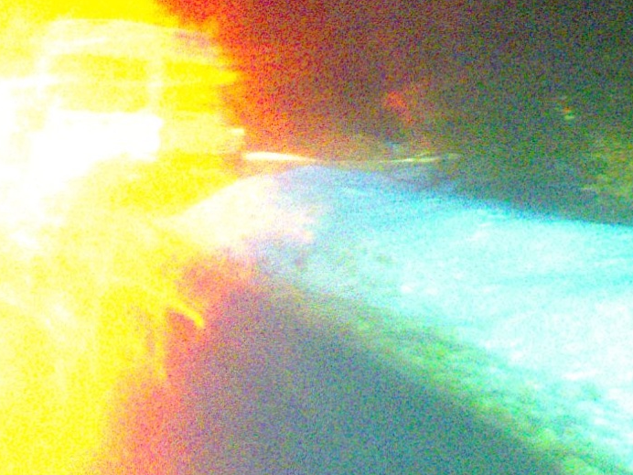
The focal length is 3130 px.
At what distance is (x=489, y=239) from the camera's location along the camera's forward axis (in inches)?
924

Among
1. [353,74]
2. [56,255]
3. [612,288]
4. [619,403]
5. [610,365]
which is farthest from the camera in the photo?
[353,74]

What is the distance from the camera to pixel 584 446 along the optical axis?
13068mm

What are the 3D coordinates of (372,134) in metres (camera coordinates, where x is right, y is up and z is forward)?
(1.29, 2.33, 71.61)

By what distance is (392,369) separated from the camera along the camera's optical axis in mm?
16570

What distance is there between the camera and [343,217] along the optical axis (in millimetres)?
29677

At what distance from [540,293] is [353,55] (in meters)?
54.3

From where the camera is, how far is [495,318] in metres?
19.1

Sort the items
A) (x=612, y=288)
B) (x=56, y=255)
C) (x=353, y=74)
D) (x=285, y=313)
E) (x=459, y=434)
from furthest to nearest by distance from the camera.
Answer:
(x=353, y=74) → (x=56, y=255) → (x=285, y=313) → (x=612, y=288) → (x=459, y=434)

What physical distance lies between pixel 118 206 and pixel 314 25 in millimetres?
47771

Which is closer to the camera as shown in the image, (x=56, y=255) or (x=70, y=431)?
(x=70, y=431)

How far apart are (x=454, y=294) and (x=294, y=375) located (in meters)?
4.72

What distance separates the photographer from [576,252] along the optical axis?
70.0 ft

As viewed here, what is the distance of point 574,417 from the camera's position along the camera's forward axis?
568 inches

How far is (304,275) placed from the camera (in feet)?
81.5

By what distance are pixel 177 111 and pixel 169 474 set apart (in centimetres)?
3378

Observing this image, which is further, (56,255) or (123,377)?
(56,255)

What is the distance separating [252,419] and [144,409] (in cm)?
64

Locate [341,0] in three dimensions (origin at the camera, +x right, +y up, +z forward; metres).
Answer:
(0.60, 5.58, 74.22)

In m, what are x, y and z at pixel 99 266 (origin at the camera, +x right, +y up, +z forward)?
(-1.81, -0.24, 26.38)

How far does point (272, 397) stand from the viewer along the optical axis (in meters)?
15.5

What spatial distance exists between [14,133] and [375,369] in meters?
9.50
